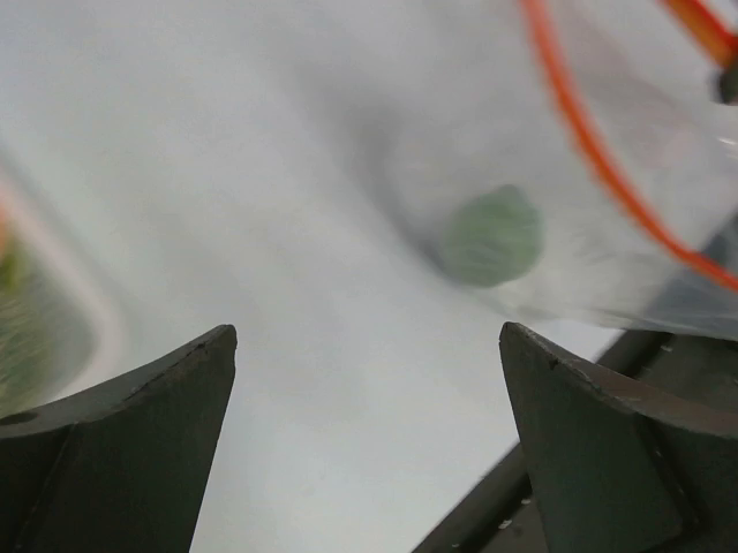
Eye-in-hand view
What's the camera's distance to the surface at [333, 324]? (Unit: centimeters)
40.1 centimeters
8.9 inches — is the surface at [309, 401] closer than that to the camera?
no
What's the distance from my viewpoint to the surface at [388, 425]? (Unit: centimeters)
39.4 centimeters
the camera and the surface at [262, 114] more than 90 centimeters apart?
no
